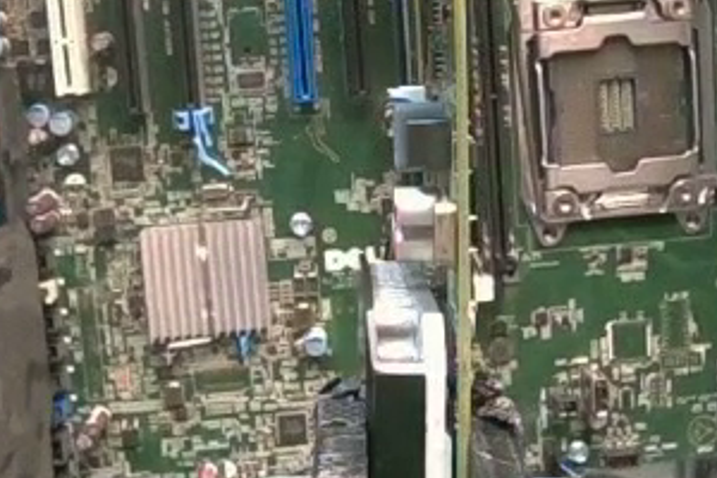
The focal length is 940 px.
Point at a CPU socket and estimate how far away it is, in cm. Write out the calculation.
Pixel: (613, 65)
Endpoints: (520, 107), (714, 97)
Span in pixels = √((714 - 520)² + (107 - 97)²) = 194 px
Real span ≈ 7.5 cm
Distance from the camera = focal length · real span / span in pixels = 940 · 7.5 / 194 = 36.3 cm
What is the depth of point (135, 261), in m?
0.35
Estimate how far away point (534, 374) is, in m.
0.36
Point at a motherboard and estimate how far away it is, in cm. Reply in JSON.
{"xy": [240, 108], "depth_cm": 34.6}
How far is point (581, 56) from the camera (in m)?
0.35
